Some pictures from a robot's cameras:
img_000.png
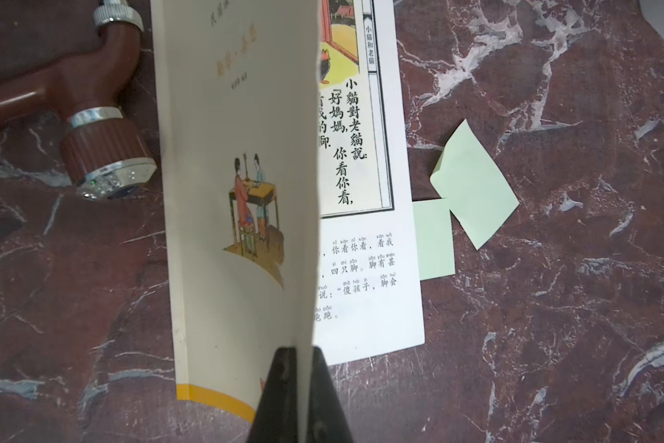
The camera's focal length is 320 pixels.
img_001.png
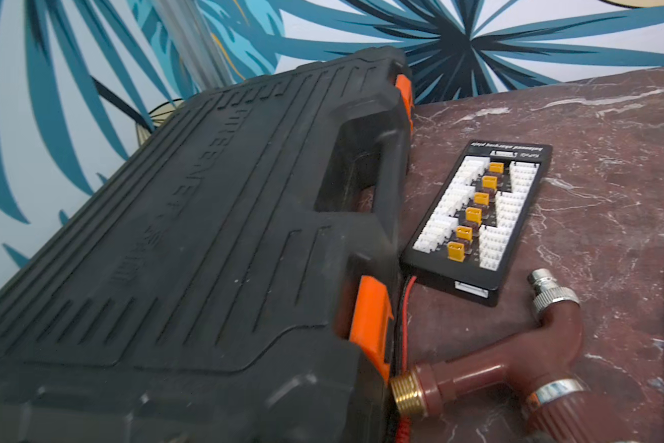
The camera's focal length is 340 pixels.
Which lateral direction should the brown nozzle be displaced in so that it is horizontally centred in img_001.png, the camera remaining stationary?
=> Left
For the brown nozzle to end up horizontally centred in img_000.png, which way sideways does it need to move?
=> Right
